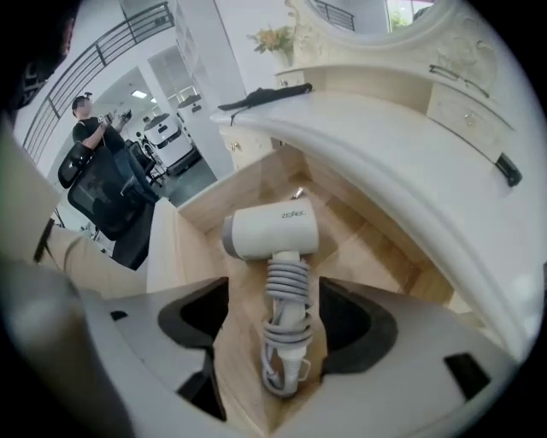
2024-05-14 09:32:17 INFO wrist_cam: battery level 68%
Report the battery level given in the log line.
The battery level is 68%.
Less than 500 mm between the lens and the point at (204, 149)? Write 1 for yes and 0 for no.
0
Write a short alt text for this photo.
A white hair dryer with its grey cord wrapped around the handle lies in an open wooden drawer of a white vanity.
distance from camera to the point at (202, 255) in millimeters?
Roughly 192 mm from the viewpoint.
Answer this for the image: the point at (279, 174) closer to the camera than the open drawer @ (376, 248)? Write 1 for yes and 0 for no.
0
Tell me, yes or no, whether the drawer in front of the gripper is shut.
No, the drawer is open.
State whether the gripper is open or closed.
It is open.
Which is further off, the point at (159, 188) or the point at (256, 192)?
I think the point at (159, 188).
